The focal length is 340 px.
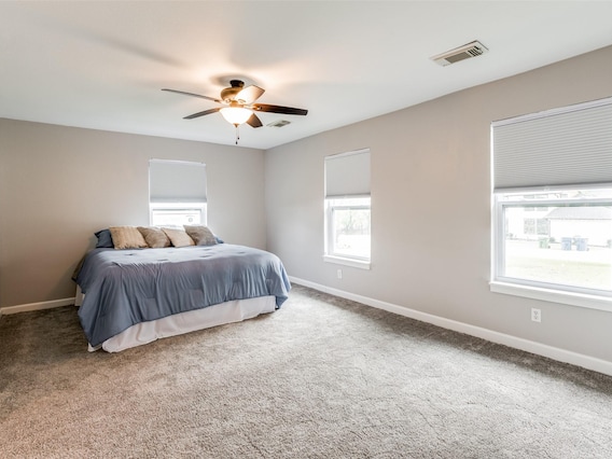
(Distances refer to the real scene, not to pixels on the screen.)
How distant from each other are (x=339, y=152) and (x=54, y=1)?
339cm

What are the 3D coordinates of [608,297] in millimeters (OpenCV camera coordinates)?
(2247, 509, 2508)

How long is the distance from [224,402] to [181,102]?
9.71 feet

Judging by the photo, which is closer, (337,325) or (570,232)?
(570,232)

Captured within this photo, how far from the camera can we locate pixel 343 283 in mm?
4765

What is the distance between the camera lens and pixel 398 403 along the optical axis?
216 cm

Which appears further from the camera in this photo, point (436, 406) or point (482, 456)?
point (436, 406)

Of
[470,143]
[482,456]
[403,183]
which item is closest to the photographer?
[482,456]

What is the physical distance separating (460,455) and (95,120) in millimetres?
4958

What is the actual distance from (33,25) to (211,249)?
2.77 metres

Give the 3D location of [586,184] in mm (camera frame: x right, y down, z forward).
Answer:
(2150, -342, 2585)

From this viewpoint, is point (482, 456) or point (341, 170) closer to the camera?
point (482, 456)

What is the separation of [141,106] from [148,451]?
3.32m

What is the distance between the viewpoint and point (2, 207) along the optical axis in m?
4.19

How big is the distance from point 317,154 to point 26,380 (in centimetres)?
408

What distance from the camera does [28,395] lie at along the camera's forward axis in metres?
2.28

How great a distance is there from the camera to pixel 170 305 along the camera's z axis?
331cm

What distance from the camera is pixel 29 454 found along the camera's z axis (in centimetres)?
174

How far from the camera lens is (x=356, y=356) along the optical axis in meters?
2.87

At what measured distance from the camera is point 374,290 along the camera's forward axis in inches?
169

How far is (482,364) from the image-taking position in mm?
2680

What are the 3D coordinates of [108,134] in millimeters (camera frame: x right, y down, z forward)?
(-2792, -1346, 4832)

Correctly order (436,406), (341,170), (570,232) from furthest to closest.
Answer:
(341,170), (570,232), (436,406)
